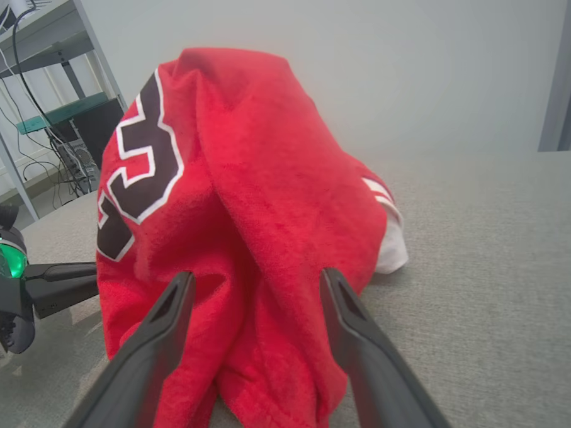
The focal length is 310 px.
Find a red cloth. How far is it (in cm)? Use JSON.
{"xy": [269, 214], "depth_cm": 11.4}
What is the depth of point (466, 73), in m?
0.527
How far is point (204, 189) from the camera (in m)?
0.120
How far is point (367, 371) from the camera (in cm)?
6.9
